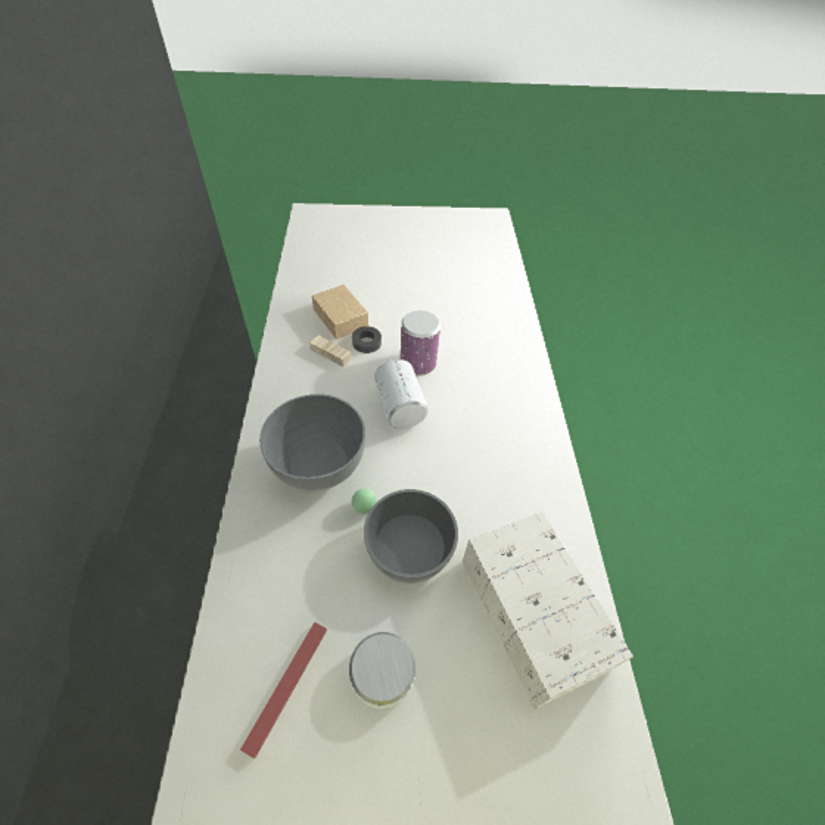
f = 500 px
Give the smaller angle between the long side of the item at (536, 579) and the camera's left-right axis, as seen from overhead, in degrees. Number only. 67
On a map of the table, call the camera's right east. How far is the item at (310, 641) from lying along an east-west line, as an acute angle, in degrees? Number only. 64
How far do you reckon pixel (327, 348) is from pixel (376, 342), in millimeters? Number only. 99
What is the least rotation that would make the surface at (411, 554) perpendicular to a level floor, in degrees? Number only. 90
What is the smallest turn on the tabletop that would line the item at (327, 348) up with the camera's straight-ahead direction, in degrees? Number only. 60
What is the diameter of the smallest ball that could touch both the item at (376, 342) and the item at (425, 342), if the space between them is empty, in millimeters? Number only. 52
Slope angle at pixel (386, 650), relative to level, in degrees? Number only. 0
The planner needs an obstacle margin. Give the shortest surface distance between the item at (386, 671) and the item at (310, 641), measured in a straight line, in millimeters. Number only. 50
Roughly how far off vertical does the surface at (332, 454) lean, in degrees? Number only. 90
